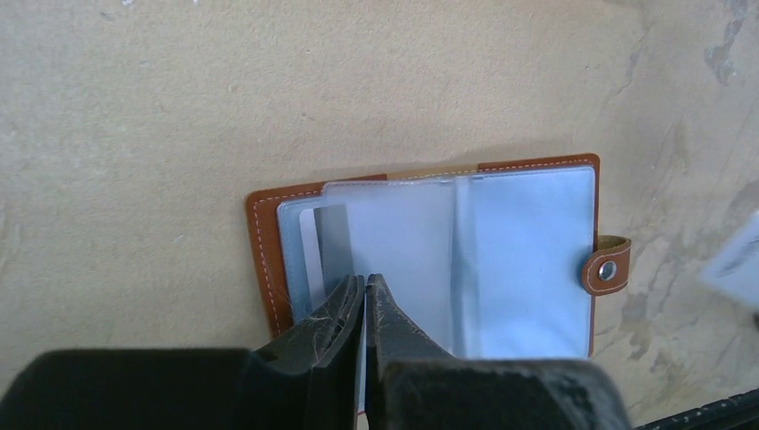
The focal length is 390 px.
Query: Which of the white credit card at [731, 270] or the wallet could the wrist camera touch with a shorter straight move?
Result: the wallet
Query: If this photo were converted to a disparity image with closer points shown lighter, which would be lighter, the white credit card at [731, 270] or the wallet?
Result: the wallet
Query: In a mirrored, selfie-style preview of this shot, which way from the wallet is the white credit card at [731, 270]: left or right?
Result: left
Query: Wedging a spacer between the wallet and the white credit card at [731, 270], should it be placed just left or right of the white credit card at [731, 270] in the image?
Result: left
